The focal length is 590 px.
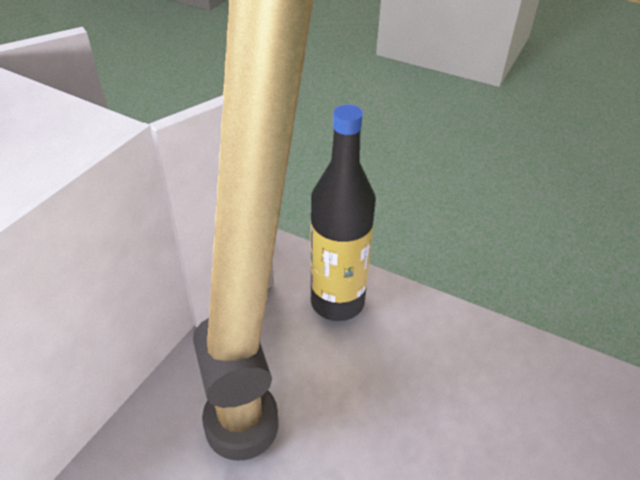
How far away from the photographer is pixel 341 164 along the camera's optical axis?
64.1cm

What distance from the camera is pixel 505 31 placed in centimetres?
248.9

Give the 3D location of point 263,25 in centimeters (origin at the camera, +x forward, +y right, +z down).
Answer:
(34.2, -3.2, -12.3)

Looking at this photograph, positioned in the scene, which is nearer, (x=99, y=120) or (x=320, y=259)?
(x=99, y=120)

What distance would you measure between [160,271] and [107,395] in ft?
0.50

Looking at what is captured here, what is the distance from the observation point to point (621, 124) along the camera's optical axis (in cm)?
246.4

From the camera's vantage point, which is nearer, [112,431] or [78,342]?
[78,342]

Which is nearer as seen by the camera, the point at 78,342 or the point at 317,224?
the point at 78,342

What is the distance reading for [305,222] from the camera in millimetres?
2014

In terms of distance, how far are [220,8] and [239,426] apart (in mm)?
2973

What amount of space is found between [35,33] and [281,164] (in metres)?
3.05

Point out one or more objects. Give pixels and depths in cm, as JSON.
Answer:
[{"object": "bottle", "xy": [341, 224], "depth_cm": 67.2}]

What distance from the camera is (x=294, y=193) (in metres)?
2.12

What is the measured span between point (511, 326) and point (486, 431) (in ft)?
0.54

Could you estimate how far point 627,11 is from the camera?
127.87 inches

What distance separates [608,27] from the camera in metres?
3.10

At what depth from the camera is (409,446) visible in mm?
674

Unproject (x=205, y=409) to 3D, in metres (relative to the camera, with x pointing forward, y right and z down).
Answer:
(0.665, -0.128, 0.189)
